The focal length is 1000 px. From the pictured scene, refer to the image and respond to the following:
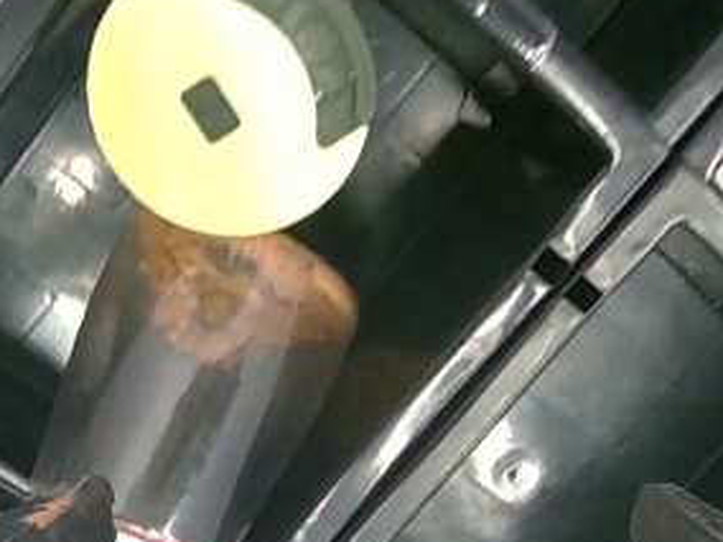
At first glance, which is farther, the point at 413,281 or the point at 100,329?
the point at 413,281

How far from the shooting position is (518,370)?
0.21 metres

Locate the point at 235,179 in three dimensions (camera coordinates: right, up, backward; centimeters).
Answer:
(-2.1, 1.5, -17.0)

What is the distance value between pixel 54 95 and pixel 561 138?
0.416ft

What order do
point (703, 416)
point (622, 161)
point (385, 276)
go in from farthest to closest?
point (703, 416)
point (385, 276)
point (622, 161)

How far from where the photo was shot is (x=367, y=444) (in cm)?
21.6

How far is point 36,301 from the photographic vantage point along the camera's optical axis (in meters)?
0.28

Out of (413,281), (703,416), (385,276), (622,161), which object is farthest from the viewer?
(703,416)

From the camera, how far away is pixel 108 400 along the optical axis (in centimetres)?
21.4

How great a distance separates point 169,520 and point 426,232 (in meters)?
0.11

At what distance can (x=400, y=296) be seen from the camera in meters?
0.26

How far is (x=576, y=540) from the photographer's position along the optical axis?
313 millimetres

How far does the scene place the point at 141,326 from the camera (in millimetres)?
219

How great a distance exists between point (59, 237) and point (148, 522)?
9.9cm

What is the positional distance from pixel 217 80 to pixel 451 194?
5.06 inches

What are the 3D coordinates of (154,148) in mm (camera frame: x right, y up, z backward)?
(-34, 19, -167)

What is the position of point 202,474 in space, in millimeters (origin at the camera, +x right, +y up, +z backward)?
(-35, -45, -218)

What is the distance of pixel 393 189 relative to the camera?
283 mm

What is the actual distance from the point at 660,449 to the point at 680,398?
0.02 metres

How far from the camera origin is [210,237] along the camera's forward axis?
0.736 ft

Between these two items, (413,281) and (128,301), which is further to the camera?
(413,281)

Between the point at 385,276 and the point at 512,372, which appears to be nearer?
the point at 512,372

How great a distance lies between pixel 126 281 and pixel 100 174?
60mm
